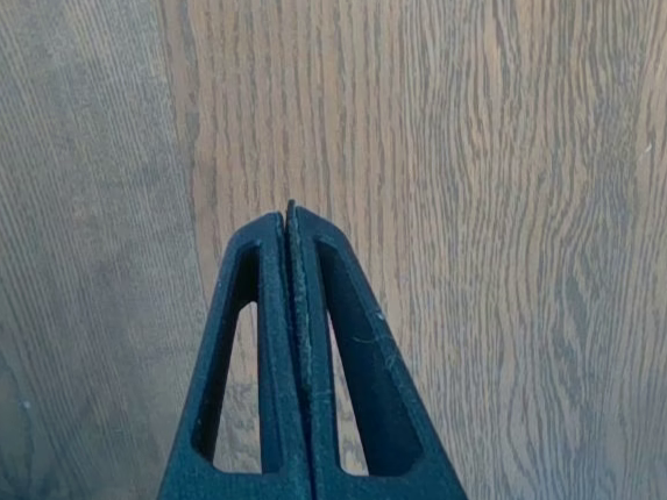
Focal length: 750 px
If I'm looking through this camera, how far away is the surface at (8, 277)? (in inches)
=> 17.0
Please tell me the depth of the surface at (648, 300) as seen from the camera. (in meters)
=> 0.494
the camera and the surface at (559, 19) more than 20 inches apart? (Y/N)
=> N.
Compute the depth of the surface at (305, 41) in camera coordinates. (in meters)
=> 0.395
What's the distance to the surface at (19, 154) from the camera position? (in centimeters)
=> 40.1
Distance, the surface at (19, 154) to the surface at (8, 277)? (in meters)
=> 0.080
